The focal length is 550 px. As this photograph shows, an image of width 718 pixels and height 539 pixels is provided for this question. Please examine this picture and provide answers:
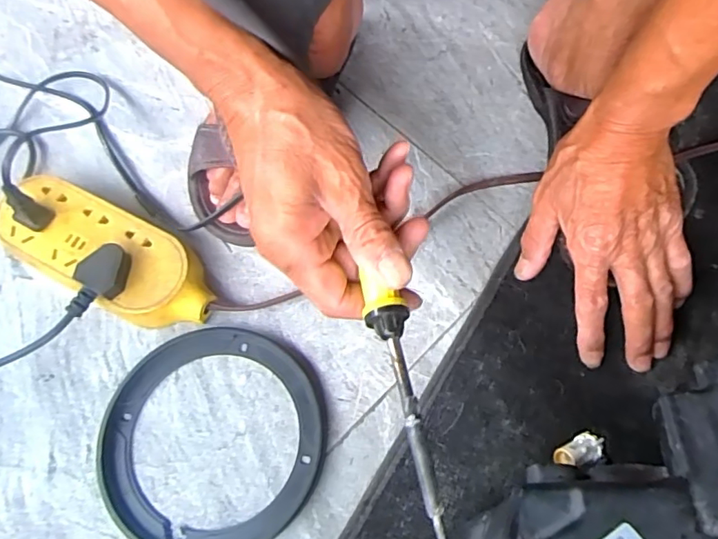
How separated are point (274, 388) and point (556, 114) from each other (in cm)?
30.9

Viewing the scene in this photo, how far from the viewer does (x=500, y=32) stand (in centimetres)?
52.1

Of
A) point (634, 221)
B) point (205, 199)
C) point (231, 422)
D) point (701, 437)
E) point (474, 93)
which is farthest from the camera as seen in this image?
point (474, 93)

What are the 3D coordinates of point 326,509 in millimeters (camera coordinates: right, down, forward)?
(-22, 167, 380)

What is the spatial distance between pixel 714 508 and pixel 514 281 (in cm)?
22.6

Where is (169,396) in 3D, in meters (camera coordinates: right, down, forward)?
(-0.141, 0.095, 0.413)

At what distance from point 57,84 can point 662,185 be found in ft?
1.709

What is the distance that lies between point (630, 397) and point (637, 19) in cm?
26.8

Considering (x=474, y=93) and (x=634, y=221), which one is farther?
(x=474, y=93)

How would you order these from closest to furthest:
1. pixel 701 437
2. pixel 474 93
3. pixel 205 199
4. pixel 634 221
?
pixel 701 437, pixel 634 221, pixel 205 199, pixel 474 93

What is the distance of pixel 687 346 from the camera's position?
0.397m

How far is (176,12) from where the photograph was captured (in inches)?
10.30

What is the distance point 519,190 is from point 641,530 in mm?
300

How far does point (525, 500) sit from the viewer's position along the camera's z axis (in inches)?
9.59

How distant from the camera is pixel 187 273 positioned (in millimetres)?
416

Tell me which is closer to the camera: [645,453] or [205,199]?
[645,453]

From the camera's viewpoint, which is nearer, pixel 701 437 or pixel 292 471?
pixel 701 437

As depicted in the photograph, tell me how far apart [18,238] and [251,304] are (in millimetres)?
184

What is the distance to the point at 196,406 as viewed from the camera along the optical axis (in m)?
0.410

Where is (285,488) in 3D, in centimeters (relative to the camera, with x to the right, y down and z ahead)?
(-5.2, 15.4, 38.4)

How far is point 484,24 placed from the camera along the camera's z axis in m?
0.529

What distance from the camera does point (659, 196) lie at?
370mm

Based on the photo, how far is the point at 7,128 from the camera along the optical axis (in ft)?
1.651
